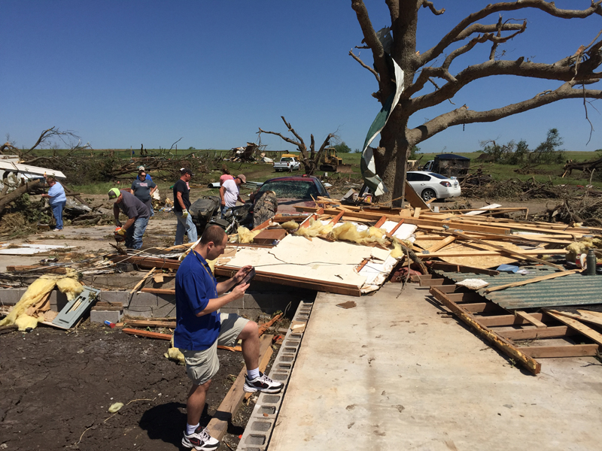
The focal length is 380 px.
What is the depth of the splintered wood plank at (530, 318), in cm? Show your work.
Edges: (515, 310), (545, 327)
Actual size ≈ 34.8 cm
Apparent size = √((545 - 515)² + (327 - 310)²) = 34 px
Distance = focal length × actual size / apparent size = 380 × 34.8 / 34 = 388.9 cm
